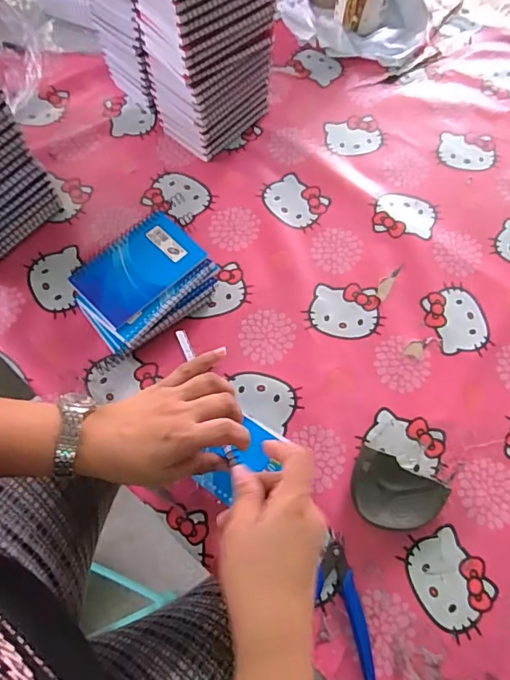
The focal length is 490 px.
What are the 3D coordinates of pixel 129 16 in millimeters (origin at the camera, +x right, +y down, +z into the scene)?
(-144, -373, 560)

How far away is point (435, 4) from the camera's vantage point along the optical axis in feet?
2.72

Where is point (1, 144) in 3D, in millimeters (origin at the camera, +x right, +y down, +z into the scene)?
(-255, -197, 490)

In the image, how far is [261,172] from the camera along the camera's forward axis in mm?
644

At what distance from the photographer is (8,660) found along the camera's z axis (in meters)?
0.25

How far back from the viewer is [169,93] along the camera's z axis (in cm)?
60.2

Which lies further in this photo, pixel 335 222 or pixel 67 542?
pixel 335 222

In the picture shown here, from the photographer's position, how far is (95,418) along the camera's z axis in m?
0.40

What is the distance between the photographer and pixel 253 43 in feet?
1.87

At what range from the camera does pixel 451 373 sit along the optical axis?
0.54 m

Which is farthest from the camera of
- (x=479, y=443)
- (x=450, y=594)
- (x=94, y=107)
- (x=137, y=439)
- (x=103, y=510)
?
(x=94, y=107)

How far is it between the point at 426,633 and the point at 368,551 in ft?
0.27

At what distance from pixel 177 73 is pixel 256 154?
149mm

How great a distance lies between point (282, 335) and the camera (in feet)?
1.82

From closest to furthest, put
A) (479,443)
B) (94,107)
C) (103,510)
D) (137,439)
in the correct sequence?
(137,439)
(479,443)
(103,510)
(94,107)

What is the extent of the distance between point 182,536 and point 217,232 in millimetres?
353

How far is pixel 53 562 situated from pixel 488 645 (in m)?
0.42

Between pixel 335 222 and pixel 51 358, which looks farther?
pixel 335 222

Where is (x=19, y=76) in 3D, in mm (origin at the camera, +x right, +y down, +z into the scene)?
(-301, -337, 622)

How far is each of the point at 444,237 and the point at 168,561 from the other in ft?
2.97

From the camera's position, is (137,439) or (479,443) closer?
(137,439)

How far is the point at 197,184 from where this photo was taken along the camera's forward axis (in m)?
0.63

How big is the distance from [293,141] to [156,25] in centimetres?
22.3
